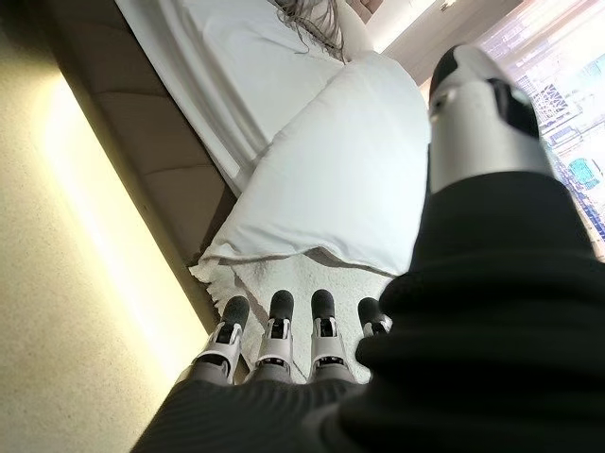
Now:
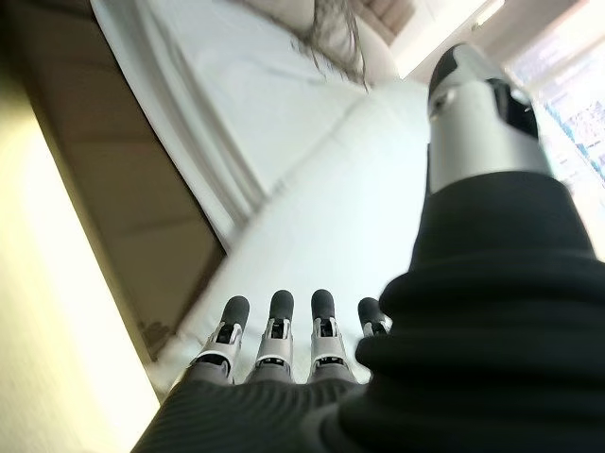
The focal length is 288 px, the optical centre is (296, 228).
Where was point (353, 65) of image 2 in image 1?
[332, 38]
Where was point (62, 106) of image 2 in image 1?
[88, 59]
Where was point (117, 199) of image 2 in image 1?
[143, 141]
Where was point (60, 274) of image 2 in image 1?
[90, 206]
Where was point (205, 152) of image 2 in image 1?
[212, 106]
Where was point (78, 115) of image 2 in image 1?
[102, 68]
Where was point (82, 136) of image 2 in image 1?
[108, 86]
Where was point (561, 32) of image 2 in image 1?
[523, 17]
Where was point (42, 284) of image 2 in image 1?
[77, 214]
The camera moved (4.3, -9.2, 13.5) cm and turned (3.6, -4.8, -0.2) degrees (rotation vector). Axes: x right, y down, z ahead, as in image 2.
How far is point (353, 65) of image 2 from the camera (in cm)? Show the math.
Match in image 1: (332, 38)
Lens distortion: small
With the camera's turn undone = (332, 38) rotated by (-3.6, 4.8, 0.2) degrees = (356, 61)
Shift in y = 61 - 65 = -4 px, too small to triangulate
Depth ≈ 126.6 cm
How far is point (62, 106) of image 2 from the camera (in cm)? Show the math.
Match in image 1: (88, 59)
Lens distortion: small
With the camera's turn undone = (88, 59) rotated by (-3.6, 4.8, 0.2) degrees = (129, 90)
Shift in x = 129 - 62 = 67 px
Pixels from centre = 129 - 296 = -167 px
Depth = (focal length × move right - pixels from centre × move ahead) / shift = (288 × 4.3 - (-167) × 13.5) / 67 = (1238.4 - (-2254.5)) / 67 = 3492.9 / 67 = 52.1 cm
